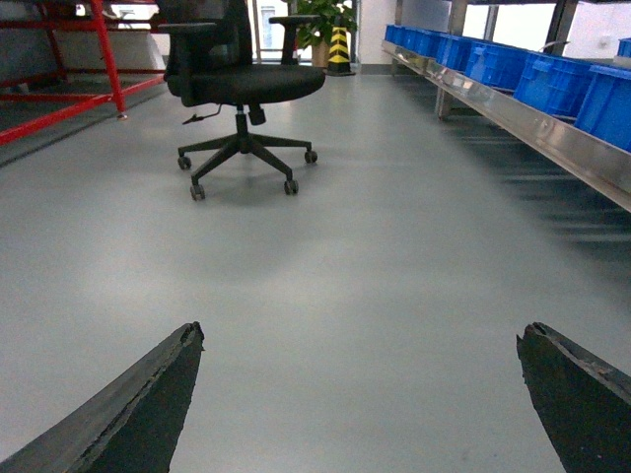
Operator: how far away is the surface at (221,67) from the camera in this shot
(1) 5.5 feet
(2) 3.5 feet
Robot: 1
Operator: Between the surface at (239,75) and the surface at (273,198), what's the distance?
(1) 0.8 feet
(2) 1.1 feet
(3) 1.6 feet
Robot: 3
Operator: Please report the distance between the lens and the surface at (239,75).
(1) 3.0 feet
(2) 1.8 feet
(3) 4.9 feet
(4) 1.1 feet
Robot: 3
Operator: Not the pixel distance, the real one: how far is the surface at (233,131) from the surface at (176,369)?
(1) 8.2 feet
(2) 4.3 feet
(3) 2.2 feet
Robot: 1
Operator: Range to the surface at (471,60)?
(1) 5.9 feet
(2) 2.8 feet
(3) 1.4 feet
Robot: 1
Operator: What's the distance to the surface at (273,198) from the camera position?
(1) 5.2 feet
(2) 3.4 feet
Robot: 1
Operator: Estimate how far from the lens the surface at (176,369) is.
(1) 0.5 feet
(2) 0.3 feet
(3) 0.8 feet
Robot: 2
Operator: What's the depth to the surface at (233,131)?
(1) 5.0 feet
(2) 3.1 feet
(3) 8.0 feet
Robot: 3
